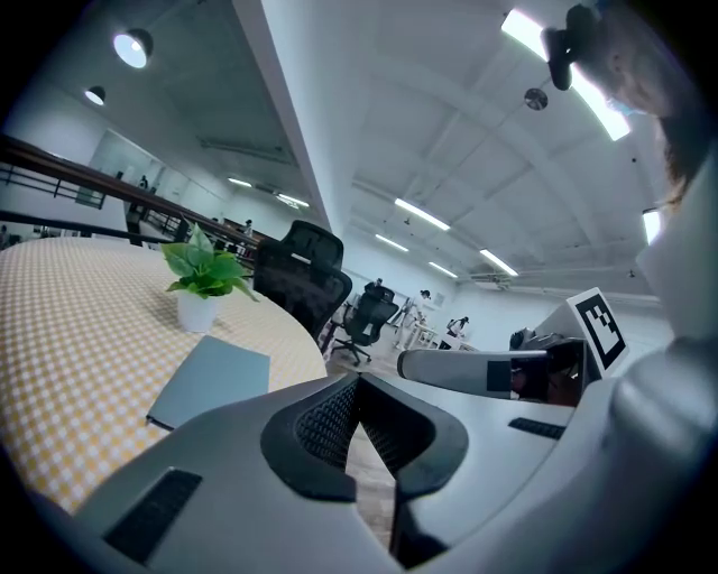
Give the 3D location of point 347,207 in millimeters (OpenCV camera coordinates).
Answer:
(-328, -2329, 4608)

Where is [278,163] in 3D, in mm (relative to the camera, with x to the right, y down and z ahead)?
(-2096, -3302, 3603)

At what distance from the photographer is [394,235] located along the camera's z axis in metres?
5.393

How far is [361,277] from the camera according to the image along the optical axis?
16.954 feet

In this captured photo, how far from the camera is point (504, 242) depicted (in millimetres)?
3489

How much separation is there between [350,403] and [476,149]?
334.2cm

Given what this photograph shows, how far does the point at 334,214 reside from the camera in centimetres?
387.5

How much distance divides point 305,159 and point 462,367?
2.348 m

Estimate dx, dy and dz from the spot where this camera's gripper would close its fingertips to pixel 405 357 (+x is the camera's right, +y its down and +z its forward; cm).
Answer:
(2.8, 0.0, 1.3)

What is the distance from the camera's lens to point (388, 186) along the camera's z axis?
11.835 feet

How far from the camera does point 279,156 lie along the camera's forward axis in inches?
131.27

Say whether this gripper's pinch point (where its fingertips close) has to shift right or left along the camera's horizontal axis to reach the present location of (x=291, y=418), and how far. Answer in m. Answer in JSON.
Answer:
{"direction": "left", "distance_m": 0.034}

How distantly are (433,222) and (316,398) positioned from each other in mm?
3594

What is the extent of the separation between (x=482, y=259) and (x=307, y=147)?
209.22 inches

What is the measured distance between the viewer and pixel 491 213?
2.883 metres

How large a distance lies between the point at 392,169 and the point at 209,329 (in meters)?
3.906

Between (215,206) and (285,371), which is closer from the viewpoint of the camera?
(285,371)

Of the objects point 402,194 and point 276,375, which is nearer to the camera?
point 276,375

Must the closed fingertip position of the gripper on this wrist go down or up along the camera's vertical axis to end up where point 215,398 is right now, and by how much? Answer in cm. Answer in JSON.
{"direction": "down", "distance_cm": 10.3}

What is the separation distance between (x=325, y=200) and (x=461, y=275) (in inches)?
192.11

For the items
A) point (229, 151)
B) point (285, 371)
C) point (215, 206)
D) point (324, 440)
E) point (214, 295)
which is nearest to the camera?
point (324, 440)

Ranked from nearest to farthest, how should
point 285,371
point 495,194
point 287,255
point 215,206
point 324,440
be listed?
point 324,440
point 285,371
point 287,255
point 495,194
point 215,206

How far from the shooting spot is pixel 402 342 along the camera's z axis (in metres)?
3.933

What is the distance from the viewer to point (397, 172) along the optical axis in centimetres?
306.9

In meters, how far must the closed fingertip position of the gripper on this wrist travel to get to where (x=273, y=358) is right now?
0.334

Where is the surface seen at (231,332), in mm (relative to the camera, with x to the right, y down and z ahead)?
(-311, 109, 351)

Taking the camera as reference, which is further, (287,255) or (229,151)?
(229,151)
